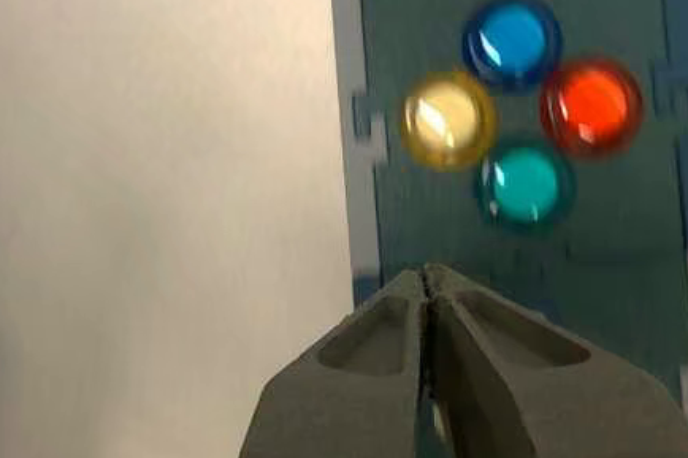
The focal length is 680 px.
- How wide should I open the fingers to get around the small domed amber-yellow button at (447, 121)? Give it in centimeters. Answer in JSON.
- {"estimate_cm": 3.1}
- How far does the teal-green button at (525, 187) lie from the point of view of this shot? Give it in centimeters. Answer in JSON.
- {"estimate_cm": 21.9}
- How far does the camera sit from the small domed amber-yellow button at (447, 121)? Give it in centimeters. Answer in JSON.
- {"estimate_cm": 22.4}
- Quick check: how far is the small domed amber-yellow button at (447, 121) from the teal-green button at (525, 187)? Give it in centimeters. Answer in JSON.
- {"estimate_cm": 3.3}
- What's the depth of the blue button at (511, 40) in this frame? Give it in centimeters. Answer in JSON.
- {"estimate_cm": 22.1}
